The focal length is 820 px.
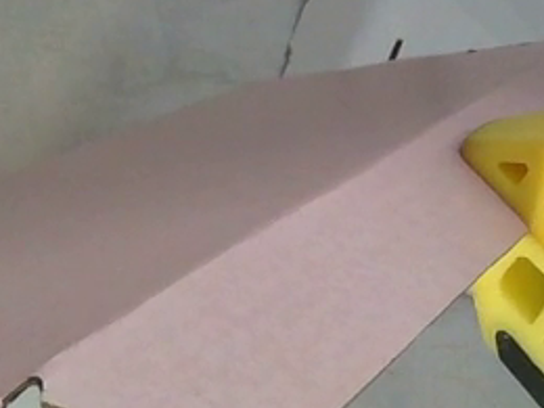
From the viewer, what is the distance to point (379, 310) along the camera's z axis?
0.118 meters

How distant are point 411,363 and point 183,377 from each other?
456 mm

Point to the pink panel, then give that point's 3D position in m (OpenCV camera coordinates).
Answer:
(268, 214), at (0.000, 0.002, 0.129)

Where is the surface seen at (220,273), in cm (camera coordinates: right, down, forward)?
(-0.7, 1.0, 11.4)

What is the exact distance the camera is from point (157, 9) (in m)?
0.402

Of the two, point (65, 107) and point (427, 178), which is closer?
point (427, 178)

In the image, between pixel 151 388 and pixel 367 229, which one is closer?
pixel 151 388

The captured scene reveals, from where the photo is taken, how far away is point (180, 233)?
0.446 feet

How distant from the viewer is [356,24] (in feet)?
1.490

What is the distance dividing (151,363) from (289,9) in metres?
0.379

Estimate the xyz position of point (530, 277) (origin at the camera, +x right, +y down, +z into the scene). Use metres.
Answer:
(0.050, 0.014, 0.155)

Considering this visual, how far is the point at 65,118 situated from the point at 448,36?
0.245m

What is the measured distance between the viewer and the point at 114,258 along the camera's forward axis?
0.134 metres

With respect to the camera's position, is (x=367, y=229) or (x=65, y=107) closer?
(x=367, y=229)

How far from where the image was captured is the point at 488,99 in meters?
0.176

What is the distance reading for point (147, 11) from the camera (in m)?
0.398

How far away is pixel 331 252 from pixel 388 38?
360 mm

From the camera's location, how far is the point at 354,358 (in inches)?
4.33
